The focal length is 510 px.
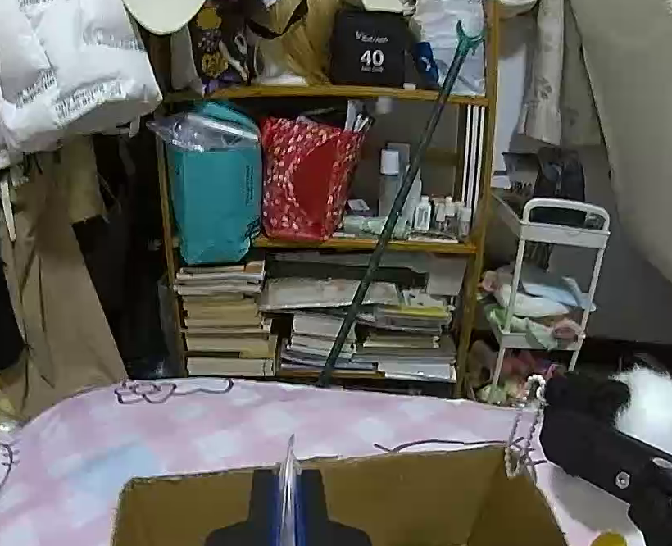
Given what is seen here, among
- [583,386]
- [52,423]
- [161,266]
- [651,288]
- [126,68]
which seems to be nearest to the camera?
[583,386]

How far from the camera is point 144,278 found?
3.748 feet

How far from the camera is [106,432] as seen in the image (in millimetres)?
473

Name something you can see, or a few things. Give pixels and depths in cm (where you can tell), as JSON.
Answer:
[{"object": "pink Hello Kitty bedsheet", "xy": [97, 476], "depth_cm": 40.7}, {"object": "white trolley", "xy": [555, 279], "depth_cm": 112.5}, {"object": "thin clear plastic sheet", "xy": [291, 476]}, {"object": "open cardboard box", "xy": [506, 501], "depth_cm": 29.5}, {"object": "cluttered wooden bookshelf", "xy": [486, 166], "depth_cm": 100.5}]

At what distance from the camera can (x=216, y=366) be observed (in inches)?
45.56

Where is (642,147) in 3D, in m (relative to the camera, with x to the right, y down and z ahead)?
(0.625, -0.280, 0.879)

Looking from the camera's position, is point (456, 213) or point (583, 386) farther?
point (456, 213)

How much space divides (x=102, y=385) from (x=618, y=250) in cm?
143.5

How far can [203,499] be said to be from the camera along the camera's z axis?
270 mm

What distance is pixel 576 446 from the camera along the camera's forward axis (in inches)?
5.69

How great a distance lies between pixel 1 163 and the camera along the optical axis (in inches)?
30.84

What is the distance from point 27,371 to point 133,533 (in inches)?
35.36

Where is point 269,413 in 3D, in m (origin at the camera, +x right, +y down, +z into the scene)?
(-0.069, 0.146, 0.510)

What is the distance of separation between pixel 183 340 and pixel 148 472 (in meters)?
0.742

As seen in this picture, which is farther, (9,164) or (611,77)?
(611,77)

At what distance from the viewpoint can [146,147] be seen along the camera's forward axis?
3.684 ft

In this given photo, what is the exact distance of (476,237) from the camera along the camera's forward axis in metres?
1.086

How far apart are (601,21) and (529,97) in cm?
30.3
